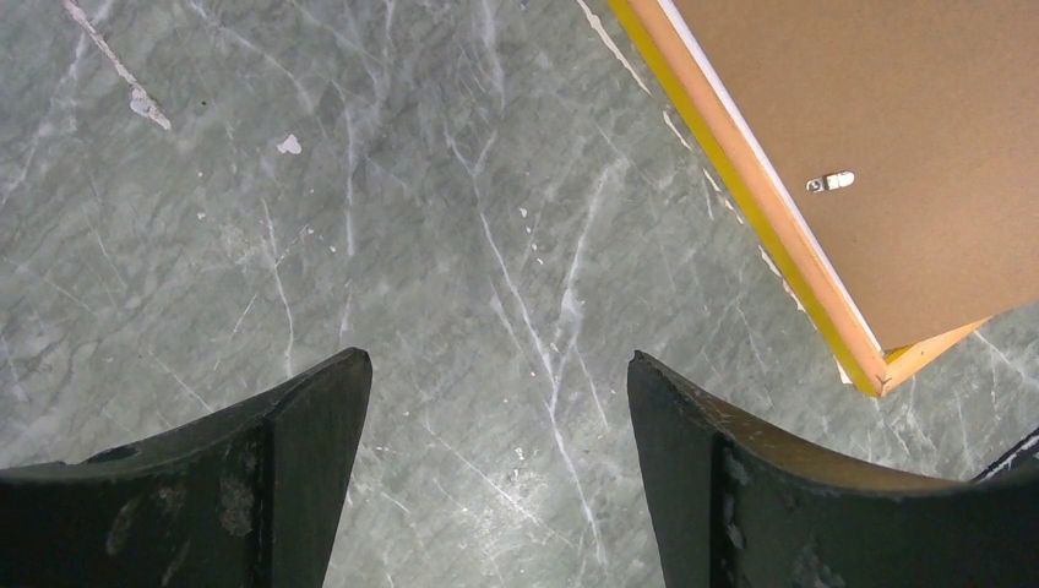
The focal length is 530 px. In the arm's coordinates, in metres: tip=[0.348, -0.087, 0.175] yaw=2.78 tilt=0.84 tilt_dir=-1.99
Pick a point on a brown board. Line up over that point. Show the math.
Brown board: at (881, 88)
Where the gripper would land: (490, 313)
Offset right in the image ≈ 0.196 m
Offset up in the image ≈ 0.120 m
Image right, in the arm's axes = (cos(yaw), sin(yaw)) = (cos(2.78), sin(2.78)) = (-0.935, 0.354)
Image up, in the arm's axes = (-sin(yaw), cos(yaw)) = (-0.354, -0.935)
Move = offset right · image right + offset up · image up = 0.196 · (-0.935, 0.354) + 0.120 · (-0.354, -0.935) = (-0.226, -0.043) m
Target = tip + move = (0.348, -0.087) + (-0.226, -0.043) = (0.122, -0.130) m
Distance to move = √((-0.226)² + (-0.043)²) = 0.230 m
Lined up before moving (within 0.02 m)? 0.230 ≥ 0.02, so no
